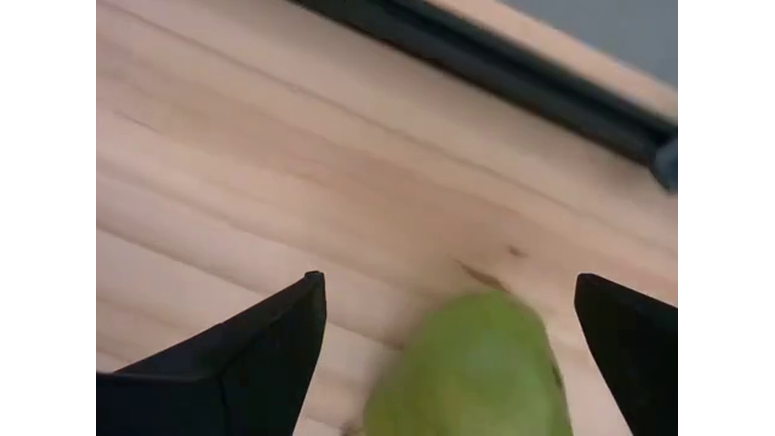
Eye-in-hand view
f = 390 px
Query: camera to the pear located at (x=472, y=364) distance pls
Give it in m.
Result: Approx. 0.17 m.
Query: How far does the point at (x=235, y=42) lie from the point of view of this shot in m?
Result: Approx. 0.18 m.
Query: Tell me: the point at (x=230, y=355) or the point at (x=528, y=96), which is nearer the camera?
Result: The point at (x=230, y=355).
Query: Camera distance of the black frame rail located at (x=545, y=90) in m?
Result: Approx. 0.17 m.
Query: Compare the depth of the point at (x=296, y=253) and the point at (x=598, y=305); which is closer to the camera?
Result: The point at (x=598, y=305).
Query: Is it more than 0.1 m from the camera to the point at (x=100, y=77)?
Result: Yes.
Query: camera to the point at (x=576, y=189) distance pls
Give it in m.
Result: Approx. 0.19 m.
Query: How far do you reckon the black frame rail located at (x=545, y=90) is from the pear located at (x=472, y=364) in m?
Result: Approx. 0.13 m.
